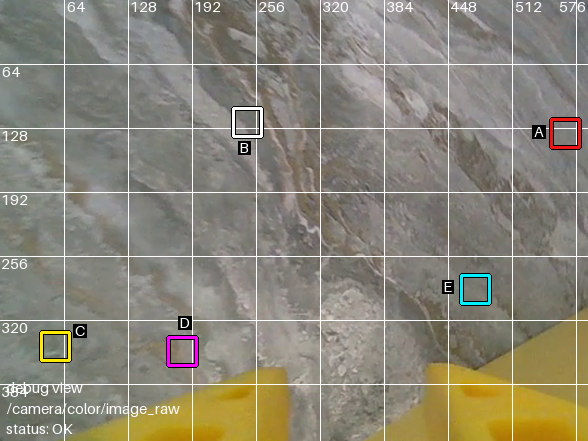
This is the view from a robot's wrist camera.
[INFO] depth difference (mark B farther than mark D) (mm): 31
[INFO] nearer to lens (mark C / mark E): mark C
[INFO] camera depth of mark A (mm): 337
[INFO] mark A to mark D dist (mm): 303
